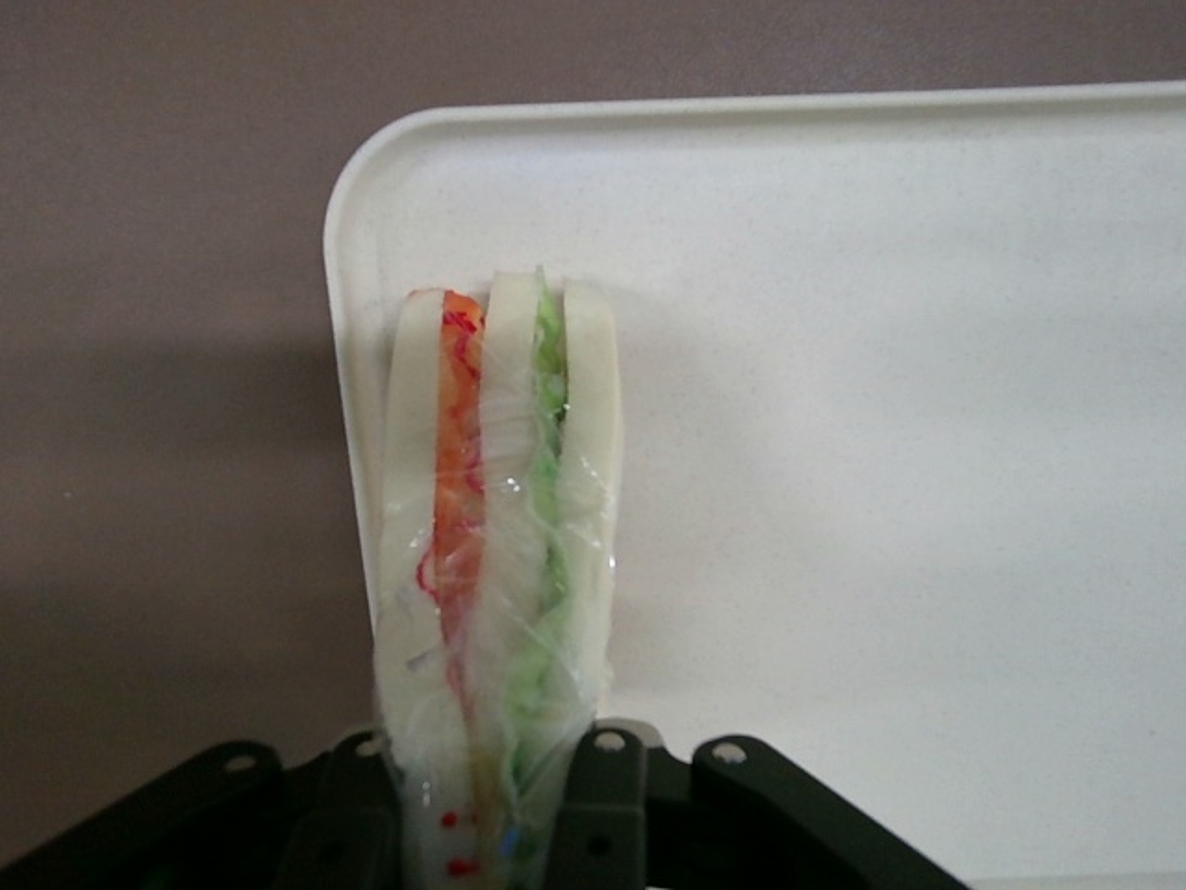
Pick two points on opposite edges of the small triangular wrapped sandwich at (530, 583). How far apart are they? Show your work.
True size ≈ 4.5 cm
Opposite edges: (379, 574), (614, 588)
Apparent size = √((614 - 379)² + (588 - 574)²) = 235 px
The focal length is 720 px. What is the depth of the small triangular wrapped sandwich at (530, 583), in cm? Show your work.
Distance = focal length × true size / apparent size = 720 × 4.5 / 235 = 13.8 cm
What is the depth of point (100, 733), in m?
0.229
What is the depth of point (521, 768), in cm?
11.6
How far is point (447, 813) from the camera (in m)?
0.114
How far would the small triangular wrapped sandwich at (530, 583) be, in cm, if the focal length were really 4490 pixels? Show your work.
Distance = focal length × true size / apparent size = 4490 × 4.5 / 235 = 86.0 cm
